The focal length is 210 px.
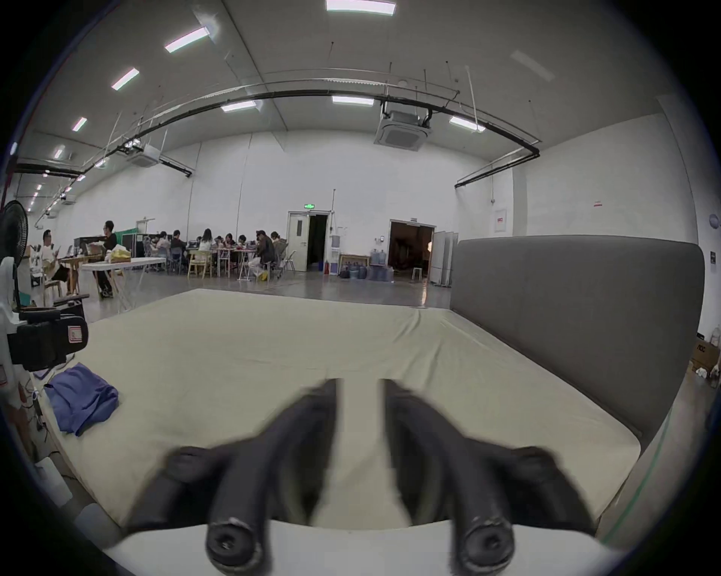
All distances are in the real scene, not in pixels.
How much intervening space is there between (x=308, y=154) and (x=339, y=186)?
1668mm

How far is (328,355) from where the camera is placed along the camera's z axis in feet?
2.219

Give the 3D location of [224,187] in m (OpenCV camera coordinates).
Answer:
(-4.960, -3.702, 6.229)

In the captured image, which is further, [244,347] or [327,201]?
[327,201]

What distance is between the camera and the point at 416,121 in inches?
122.07

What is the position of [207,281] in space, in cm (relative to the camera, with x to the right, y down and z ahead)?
(-357.1, -16.1, 417.0)

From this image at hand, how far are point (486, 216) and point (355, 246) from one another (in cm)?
531.6

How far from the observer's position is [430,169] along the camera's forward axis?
6696 mm

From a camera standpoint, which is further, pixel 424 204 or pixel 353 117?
pixel 424 204

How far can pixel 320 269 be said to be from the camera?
7.346 m

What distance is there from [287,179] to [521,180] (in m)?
8.416

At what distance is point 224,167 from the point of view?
6.077 m

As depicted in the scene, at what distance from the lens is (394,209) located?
691.4cm

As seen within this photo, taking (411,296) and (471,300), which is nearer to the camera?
(471,300)

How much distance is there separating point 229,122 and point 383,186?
602.7cm

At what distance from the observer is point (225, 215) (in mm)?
6428

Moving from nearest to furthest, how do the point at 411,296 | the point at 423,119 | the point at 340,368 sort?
the point at 340,368 < the point at 423,119 < the point at 411,296

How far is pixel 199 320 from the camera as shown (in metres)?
0.793

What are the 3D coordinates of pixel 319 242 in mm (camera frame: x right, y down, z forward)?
(-1410, -1571, 7166)

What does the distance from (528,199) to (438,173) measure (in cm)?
352.2

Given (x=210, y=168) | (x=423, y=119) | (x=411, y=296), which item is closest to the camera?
(x=423, y=119)

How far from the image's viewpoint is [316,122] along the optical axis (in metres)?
5.695

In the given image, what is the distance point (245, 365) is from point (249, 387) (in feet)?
0.366
